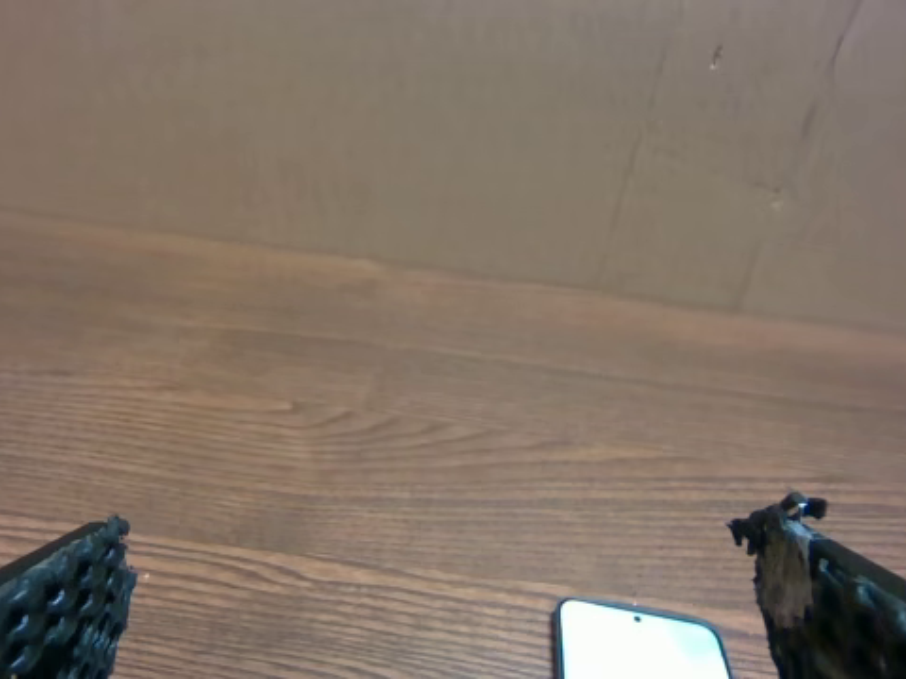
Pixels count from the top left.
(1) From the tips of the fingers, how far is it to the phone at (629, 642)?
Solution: 8.8 in from the fingertips.
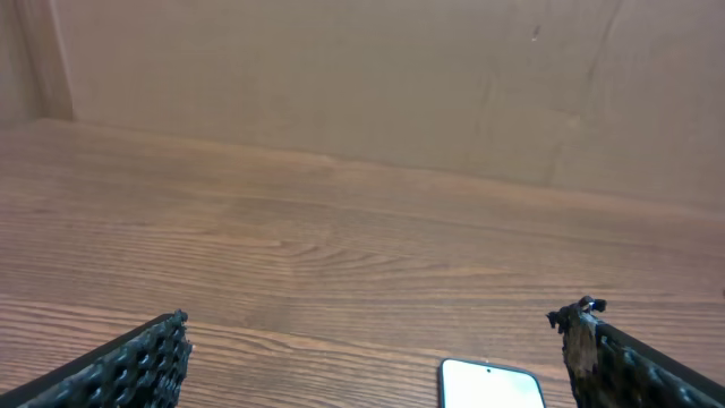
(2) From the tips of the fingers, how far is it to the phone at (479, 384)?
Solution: 8.7 in from the fingertips.
